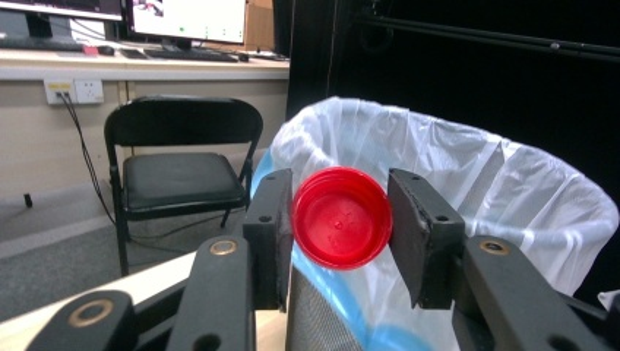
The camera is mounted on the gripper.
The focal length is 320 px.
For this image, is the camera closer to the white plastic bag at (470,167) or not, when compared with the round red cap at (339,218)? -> no
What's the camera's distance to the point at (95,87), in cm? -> 116.1 cm
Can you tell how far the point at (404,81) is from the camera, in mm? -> 1380 mm
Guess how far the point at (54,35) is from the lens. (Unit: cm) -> 137.9 cm
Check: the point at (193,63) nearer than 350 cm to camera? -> yes
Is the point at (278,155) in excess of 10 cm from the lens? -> yes
